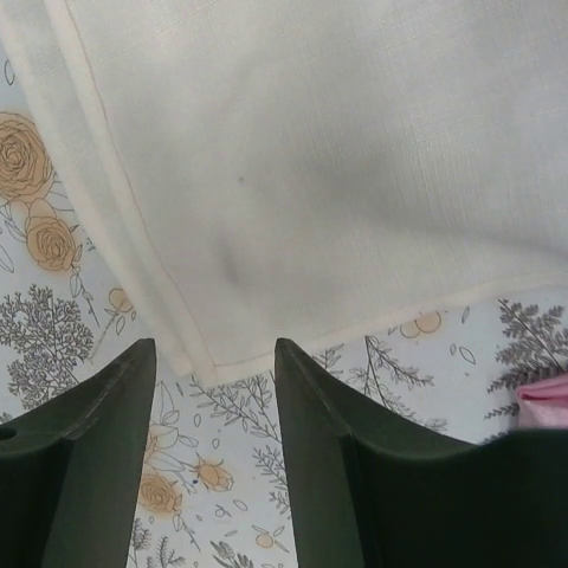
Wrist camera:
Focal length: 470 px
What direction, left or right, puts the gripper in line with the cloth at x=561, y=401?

That's right.

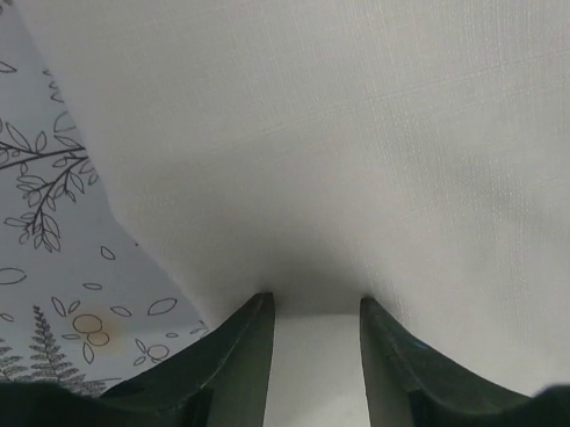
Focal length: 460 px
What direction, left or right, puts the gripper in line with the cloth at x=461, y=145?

That's right.

